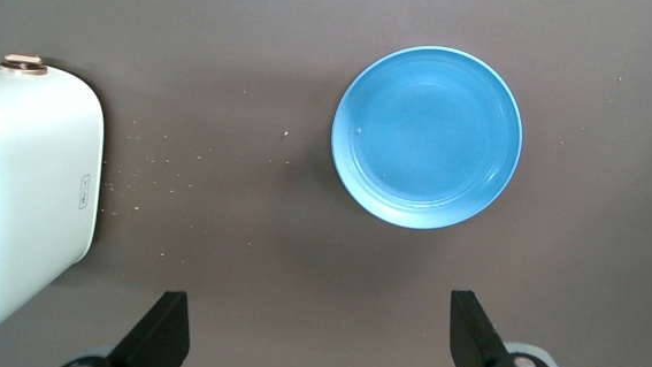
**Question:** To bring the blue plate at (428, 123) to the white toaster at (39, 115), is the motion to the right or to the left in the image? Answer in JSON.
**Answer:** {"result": "left"}

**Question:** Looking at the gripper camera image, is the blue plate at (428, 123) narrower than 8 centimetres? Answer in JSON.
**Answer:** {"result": false}

